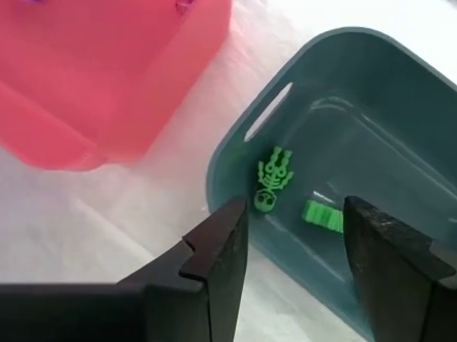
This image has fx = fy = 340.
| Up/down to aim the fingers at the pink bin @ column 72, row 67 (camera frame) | Up. |
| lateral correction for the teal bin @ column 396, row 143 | 5.8 cm to the right. |
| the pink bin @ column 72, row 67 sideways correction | 12.6 cm to the left. |
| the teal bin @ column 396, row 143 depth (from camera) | 18.6 cm. |
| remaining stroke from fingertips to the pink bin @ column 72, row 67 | 10.2 cm. |
